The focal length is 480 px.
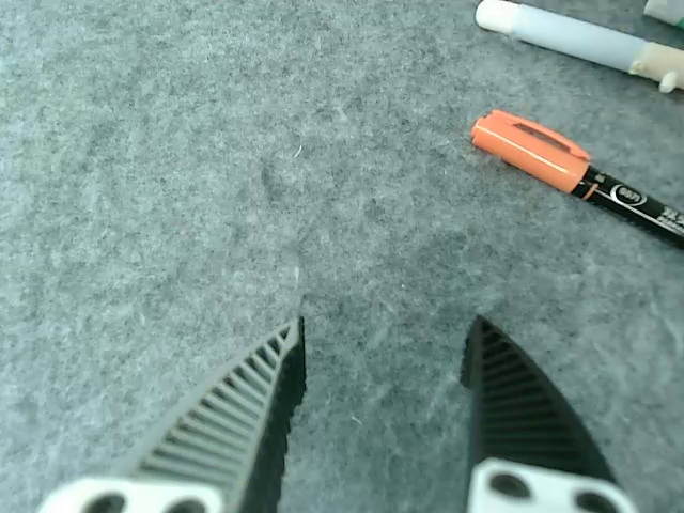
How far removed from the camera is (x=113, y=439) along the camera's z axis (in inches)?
5.86

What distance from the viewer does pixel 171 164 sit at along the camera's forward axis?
0.18 metres

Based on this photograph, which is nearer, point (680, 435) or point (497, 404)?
point (497, 404)

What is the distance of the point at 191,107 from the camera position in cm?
18.7

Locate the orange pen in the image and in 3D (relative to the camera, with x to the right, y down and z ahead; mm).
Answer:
[530,151], at (65, -36, 166)

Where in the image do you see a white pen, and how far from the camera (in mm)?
[571,34], 185 mm

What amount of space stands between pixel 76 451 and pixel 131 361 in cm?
3.0

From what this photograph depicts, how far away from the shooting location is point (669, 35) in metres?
0.19

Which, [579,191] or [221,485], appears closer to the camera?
[221,485]

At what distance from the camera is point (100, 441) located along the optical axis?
0.488 ft

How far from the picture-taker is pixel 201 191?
0.575 ft

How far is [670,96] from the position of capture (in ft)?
0.61

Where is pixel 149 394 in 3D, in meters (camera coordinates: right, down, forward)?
(-0.061, 0.044, 0.153)

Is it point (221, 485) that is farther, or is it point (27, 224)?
point (27, 224)

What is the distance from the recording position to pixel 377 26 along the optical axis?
19.8cm

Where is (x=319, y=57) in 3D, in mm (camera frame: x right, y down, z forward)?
(-9, -79, 194)

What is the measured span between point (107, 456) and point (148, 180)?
0.09 metres

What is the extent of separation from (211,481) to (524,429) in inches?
2.13

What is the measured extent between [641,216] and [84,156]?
197mm
